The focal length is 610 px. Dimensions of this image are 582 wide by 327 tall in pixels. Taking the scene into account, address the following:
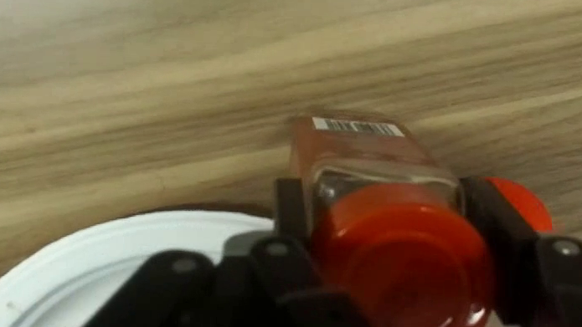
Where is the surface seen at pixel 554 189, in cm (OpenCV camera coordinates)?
(10.7, 1.0, 25.4)

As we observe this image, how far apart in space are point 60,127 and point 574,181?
20.6cm

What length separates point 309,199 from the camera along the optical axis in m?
0.160

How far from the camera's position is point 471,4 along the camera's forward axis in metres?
0.231

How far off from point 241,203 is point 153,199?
3.5cm

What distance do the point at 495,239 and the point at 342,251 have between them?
0.037 m

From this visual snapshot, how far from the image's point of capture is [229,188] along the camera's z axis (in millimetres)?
247

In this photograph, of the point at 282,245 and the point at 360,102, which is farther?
the point at 360,102

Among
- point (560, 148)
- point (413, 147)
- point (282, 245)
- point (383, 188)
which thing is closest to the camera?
point (282, 245)

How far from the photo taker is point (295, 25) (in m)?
0.229

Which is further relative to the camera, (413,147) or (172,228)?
(172,228)

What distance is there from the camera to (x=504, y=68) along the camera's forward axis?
9.38 inches

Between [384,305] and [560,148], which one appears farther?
[560,148]

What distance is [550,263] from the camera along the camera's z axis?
123 millimetres

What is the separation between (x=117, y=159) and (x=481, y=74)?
146mm

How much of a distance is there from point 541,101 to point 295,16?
0.336ft

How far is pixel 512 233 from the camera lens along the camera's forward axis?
13.7cm

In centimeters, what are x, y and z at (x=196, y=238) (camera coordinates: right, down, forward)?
(-3.6, 2.8, 23.0)

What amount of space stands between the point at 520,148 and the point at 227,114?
11.7 centimetres

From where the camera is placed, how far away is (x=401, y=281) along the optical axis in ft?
0.457

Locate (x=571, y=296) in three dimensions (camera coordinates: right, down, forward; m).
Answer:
(0.046, 0.022, 0.104)

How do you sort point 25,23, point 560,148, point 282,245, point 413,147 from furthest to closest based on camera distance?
point 560,148
point 25,23
point 413,147
point 282,245

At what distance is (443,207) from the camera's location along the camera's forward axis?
14.3cm
